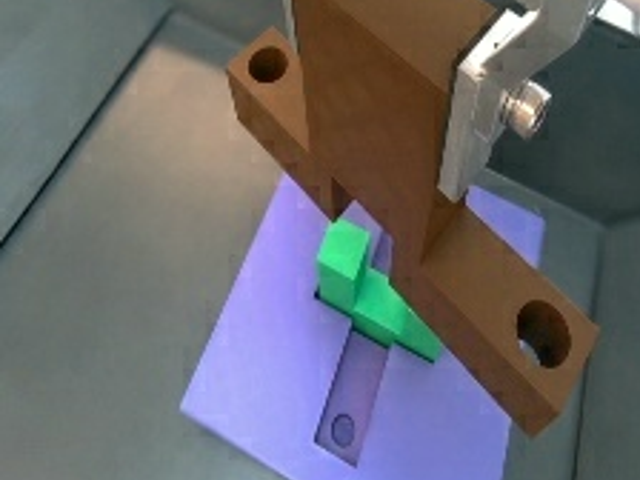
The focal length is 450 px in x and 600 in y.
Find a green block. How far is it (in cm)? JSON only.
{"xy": [344, 250], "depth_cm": 32.0}
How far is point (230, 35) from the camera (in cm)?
53.2
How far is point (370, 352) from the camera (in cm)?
36.8
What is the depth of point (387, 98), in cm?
13.4
